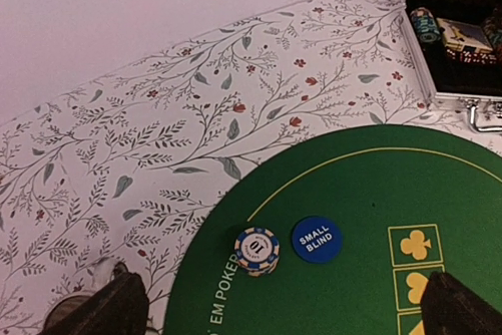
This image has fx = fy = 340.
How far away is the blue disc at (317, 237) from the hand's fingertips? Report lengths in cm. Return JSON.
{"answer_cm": 23.8}
